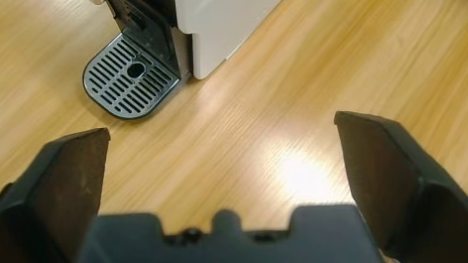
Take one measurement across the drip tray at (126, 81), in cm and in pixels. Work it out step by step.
Actual size ≈ 8.3 cm
Edges: (96, 56), (156, 105)
Apparent size = √((156 − 96)² + (105 − 56)²) = 77 px
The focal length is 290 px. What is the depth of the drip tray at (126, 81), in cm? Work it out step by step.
Distance = focal length × actual size ÷ apparent size = 290 × 8.3 ÷ 77 = 31.3 cm
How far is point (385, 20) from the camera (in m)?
0.384
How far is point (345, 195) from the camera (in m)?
0.327
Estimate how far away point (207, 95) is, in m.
0.340
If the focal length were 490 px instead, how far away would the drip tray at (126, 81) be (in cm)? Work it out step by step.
Distance = focal length × actual size ÷ apparent size = 490 × 8.3 ÷ 77 = 52.8 cm
